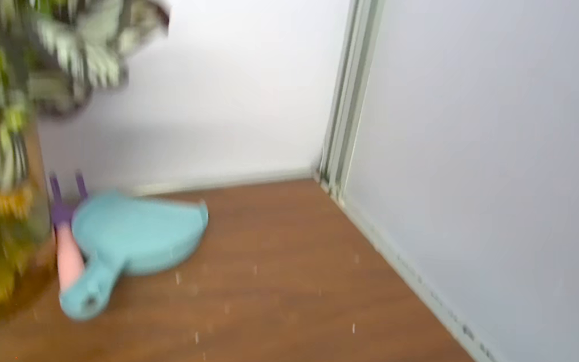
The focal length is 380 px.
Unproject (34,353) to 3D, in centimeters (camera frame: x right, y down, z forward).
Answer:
(-19.5, 12.5, 25.6)

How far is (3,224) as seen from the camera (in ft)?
0.867

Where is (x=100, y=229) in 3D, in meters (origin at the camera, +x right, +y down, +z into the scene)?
(-0.185, 0.045, 0.345)

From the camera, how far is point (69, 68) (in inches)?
7.88

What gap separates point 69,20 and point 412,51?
1.223 ft

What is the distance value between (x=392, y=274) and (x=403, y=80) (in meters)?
0.215

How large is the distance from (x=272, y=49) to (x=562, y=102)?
298 mm

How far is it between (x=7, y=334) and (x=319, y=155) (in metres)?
0.472

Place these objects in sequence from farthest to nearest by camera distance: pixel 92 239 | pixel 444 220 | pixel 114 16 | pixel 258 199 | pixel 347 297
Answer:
pixel 258 199
pixel 444 220
pixel 347 297
pixel 92 239
pixel 114 16

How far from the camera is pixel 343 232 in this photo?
464mm

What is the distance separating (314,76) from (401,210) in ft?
0.665

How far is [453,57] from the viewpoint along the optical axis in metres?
0.435

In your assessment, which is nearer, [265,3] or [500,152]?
[500,152]

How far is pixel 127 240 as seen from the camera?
34.1 centimetres

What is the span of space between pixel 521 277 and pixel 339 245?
15.3cm

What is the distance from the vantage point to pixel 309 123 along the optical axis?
591 mm

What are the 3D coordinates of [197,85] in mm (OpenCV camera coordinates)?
(-121, -116, 491)

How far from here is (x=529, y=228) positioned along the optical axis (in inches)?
14.91

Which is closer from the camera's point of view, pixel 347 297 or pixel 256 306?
pixel 256 306

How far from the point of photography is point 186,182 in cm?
51.1

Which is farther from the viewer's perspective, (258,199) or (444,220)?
(258,199)

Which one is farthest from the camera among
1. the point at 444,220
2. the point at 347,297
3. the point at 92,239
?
the point at 444,220

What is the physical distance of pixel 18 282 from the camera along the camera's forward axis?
11.14 inches
